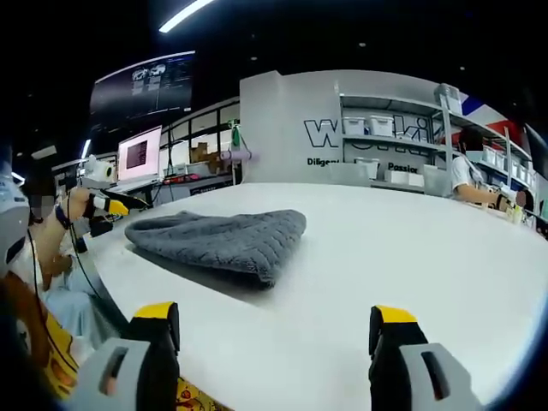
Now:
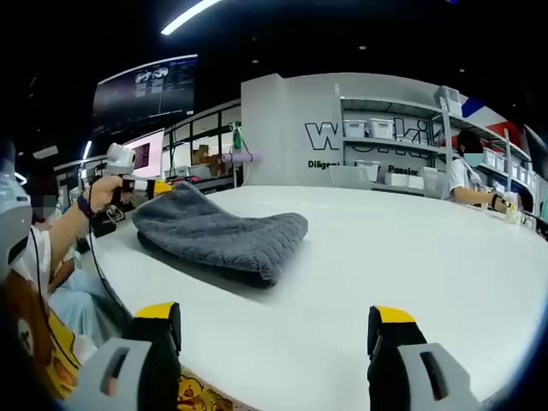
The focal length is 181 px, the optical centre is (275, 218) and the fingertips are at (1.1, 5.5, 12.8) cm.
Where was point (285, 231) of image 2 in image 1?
[282, 229]
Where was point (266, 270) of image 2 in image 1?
[265, 271]
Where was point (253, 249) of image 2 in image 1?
[250, 249]
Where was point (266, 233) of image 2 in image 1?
[262, 230]
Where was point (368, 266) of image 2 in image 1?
[369, 265]
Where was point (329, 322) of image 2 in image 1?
[330, 325]
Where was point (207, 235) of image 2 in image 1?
[200, 235]
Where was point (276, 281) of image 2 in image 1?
[275, 282]
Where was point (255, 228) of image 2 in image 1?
[250, 224]
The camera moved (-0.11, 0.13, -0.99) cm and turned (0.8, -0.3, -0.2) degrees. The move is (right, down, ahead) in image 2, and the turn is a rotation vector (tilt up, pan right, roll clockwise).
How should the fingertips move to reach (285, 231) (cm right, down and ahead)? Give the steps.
Same point in image 1: (282, 229)
Lens distortion: small
Corrected for the turn = (282, 229) rotated by (-0.8, 0.3, 0.2) degrees = (283, 232)
Parallax in x = 283 − 285 = -2 px, too small to triangulate
Estimated depth ≈ 26.0 cm
Right of the camera = (x − centre x) × depth / focal length = (285 − 275) × 26.0 / 181 = 1.4 cm
Down from the camera = (y − centre y) × depth / focal length = (231 − 218) × 26.0 / 181 = 1.9 cm
From the fingertips = (right, down, depth) − fingertips = (1.4, 1.9, 26.0) − (1.1, 5.5, 12.8) = (0.3, -3.6, 13.2) cm
Would the fingertips close on that exact spot? no
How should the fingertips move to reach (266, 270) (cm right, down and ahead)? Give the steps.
Same point in image 1: (265, 271)
Lens distortion: small
Corrected for the turn = (265, 271) rotated by (-0.8, 0.3, 0.2) degrees = (266, 274)
Parallax in y = 274 − 270 = 4 px, too small to triangulate
Estimated depth ≈ 18.3 cm
Right of the camera = (x − centre x) × depth / focal length = (266 − 275) × 18.3 / 181 = -0.9 cm
Down from the camera = (y − centre y) × depth / focal length = (270 − 218) × 18.3 / 181 = 5.3 cm
From the fingertips = (right, down, depth) − fingertips = (-0.9, 5.3, 18.3) − (1.1, 5.5, 12.8) = (-2.0, -0.2, 5.5) cm
Would the fingertips close on that exact spot? no
